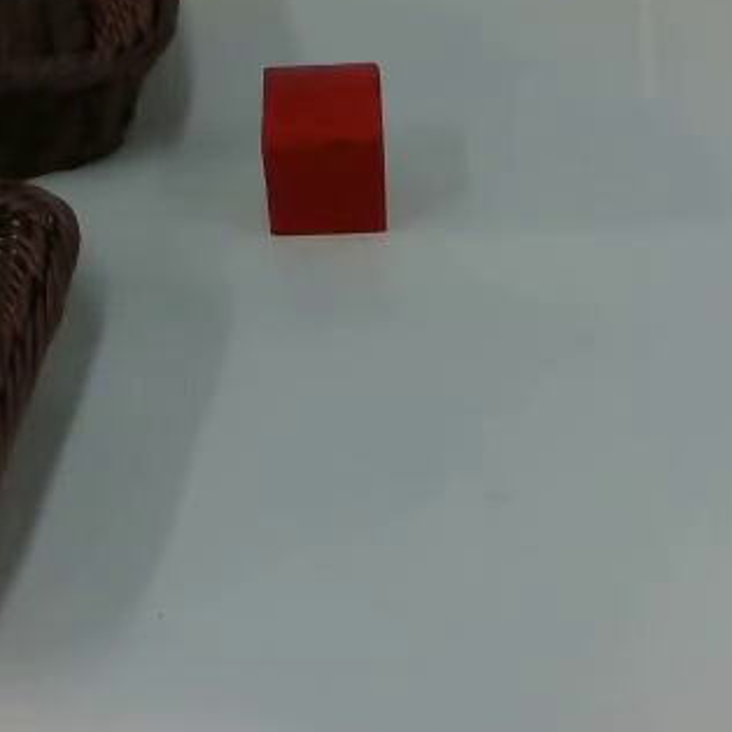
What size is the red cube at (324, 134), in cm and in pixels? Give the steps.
Actual span: about 6.8 cm
Edge pixels: (324, 64), (324, 234)
Span in pixels = 234 - 64 = 170 px
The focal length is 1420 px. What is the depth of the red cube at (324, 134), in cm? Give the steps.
Distance from the camera = focal length * actual span / span in pixels = 1420 * 6.8 / 170 = 56.8 cm
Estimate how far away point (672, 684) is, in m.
0.446
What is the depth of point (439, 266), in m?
0.576
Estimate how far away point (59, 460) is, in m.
0.521
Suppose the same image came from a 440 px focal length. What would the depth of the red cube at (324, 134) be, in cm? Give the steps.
Distance from the camera = focal length * actual span / span in pixels = 440 * 6.8 / 170 = 17.6 cm
